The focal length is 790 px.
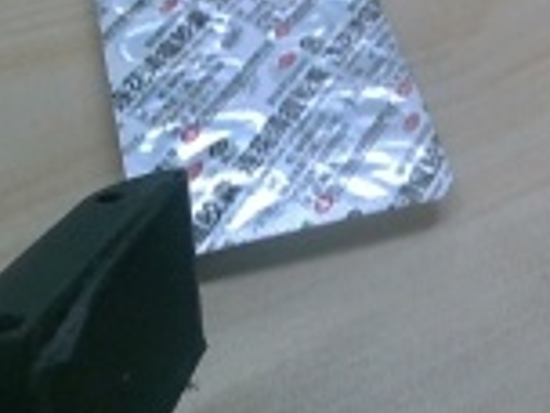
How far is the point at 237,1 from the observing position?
16.8 centimetres

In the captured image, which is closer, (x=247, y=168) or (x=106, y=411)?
(x=106, y=411)

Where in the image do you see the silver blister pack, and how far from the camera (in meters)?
(265,74), 0.158 meters

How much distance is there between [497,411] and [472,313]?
1.8cm

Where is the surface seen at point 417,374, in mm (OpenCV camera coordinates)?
(25, 29, 134)

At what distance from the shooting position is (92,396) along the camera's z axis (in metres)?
0.076

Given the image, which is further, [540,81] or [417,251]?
[540,81]

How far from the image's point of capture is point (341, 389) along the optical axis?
0.437ft

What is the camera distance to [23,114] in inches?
6.45

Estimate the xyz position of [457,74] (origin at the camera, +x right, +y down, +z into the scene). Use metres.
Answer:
(0.040, -0.029, 0.168)

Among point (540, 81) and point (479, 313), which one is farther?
point (540, 81)

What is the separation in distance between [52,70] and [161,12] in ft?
0.082

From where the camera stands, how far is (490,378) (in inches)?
5.24

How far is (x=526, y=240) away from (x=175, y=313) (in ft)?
0.259

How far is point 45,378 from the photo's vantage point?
70 millimetres

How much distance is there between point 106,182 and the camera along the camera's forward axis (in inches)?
6.12

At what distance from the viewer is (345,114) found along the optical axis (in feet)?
0.501
